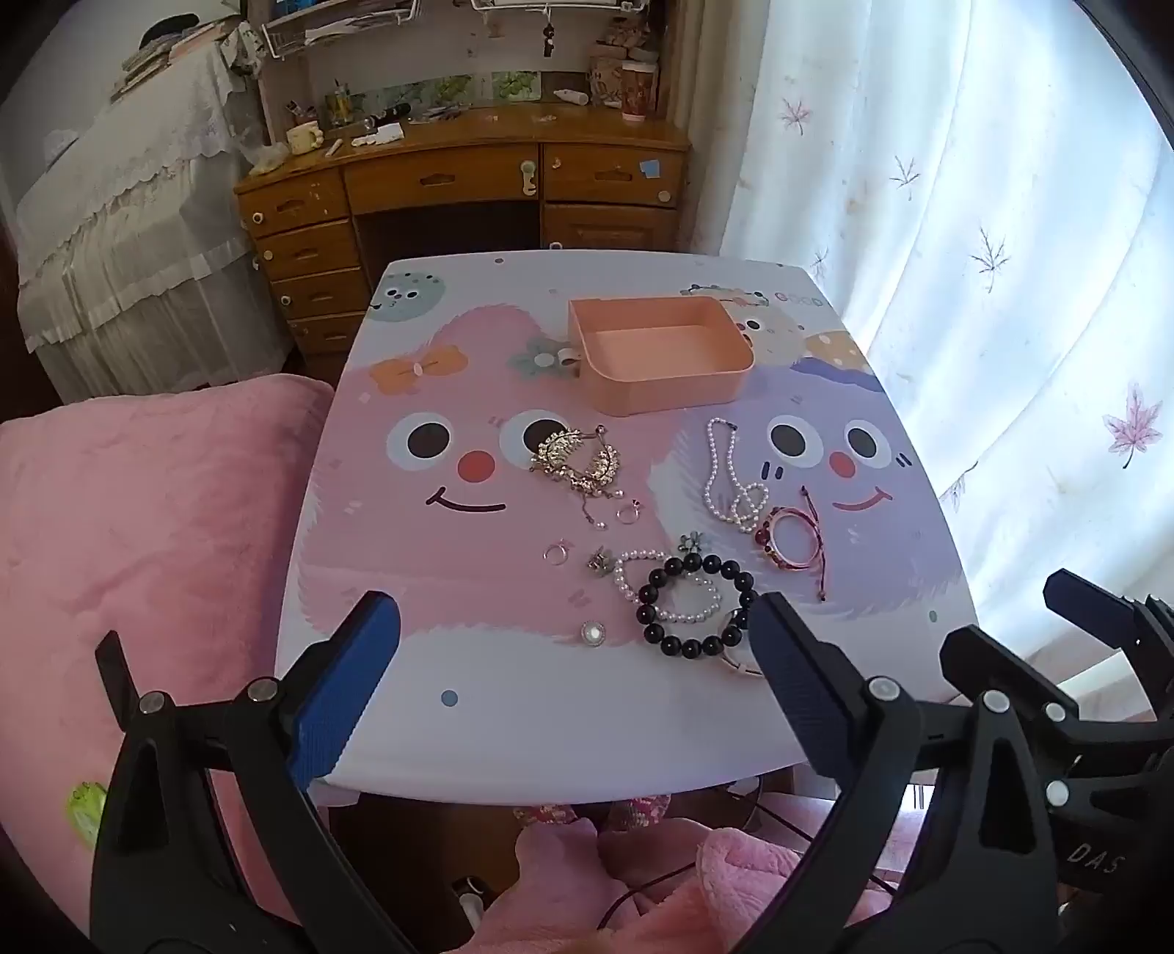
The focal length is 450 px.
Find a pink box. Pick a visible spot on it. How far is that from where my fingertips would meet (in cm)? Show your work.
Where the fingertips would meet: pixel (575, 578), depth: about 13.1 cm
Pink box: pixel (650, 352), depth: about 48.9 cm
Ahead = object depth - fingertip depth = 48.9 - 13.1 = 35.8 cm
Right of the fingertips: about 8.4 cm
Down from the fingertips: about -15.5 cm
Straight-line distance = sqrt(ahead^2 + right^2 + down^2) = sqrt(35.8^2 + 8.4^2 + (-15.5)^2) = 39.9 cm
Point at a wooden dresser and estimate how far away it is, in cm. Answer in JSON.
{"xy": [596, 180], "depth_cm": 92.0}
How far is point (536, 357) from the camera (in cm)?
48.4
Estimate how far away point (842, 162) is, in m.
0.460
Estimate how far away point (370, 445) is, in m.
0.410
